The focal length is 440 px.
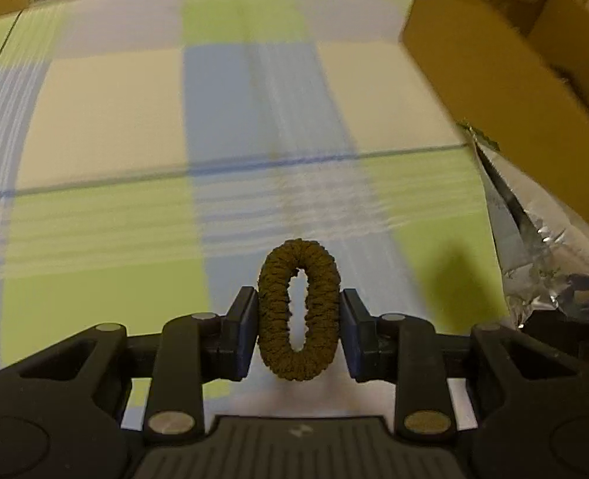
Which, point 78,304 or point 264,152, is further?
point 264,152

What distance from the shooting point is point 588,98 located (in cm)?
43.9

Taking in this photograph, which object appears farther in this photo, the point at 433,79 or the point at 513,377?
the point at 433,79

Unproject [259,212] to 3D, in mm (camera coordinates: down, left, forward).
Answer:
(-20, 26, 327)

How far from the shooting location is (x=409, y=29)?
0.463 m

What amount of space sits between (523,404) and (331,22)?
51.9cm

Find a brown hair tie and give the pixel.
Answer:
(298, 310)

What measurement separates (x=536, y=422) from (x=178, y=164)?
1.056ft

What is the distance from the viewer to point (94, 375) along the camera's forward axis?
7.6 centimetres

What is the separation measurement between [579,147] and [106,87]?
0.409m

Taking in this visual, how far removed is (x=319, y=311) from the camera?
6.11 inches

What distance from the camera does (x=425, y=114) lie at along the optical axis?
42.2 centimetres

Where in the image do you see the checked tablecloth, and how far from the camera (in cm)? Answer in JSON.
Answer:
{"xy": [108, 146], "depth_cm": 33.5}

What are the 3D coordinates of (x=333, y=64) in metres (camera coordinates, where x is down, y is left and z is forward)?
(-0.187, -0.042, 0.441)

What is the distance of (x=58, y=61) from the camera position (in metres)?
0.379

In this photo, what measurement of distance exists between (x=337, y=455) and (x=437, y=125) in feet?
1.349

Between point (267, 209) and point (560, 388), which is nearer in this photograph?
point (560, 388)

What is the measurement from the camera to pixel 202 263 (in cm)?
29.6

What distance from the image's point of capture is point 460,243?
0.342m
